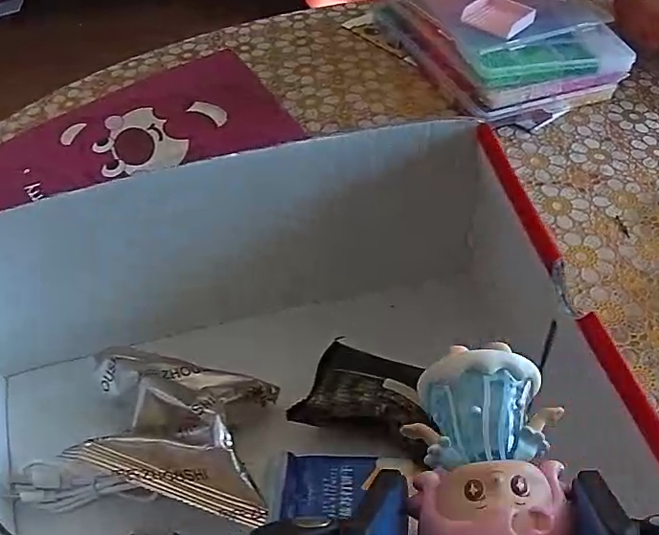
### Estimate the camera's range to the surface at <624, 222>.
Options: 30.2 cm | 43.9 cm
43.9 cm

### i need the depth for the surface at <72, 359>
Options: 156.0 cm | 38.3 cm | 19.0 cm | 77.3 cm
38.3 cm

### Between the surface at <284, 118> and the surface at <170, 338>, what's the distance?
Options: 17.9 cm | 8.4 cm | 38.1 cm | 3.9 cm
17.9 cm

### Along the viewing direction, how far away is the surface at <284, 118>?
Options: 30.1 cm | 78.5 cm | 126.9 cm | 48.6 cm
48.6 cm

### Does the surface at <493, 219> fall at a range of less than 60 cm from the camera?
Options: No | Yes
Yes

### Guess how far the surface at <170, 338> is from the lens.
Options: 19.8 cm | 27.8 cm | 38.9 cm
38.9 cm

